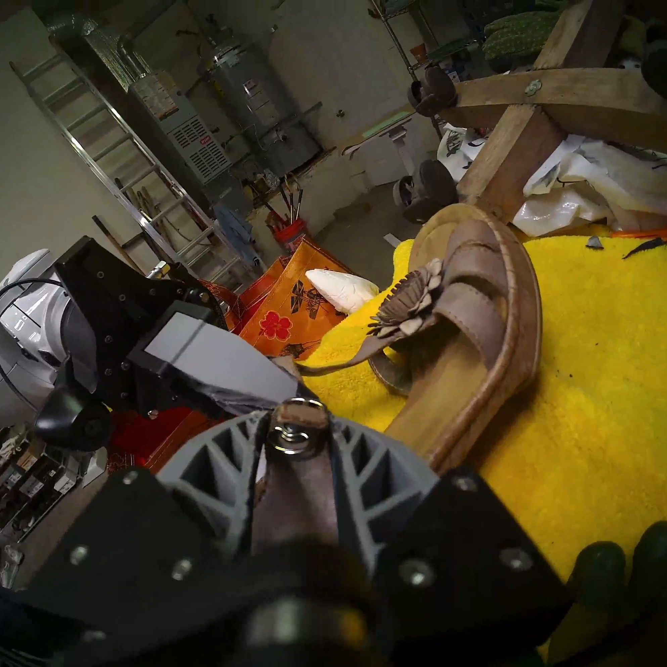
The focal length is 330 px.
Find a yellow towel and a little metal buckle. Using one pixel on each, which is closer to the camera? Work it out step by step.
Yellow towel: pixel (615, 372), depth ≈ 12.9 cm
Little metal buckle: pixel (291, 440), depth ≈ 10.7 cm
Depths: 10.7 < 12.9
Answer: little metal buckle
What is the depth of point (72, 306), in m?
0.198
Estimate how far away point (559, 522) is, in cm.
10.3
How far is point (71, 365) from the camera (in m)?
0.193
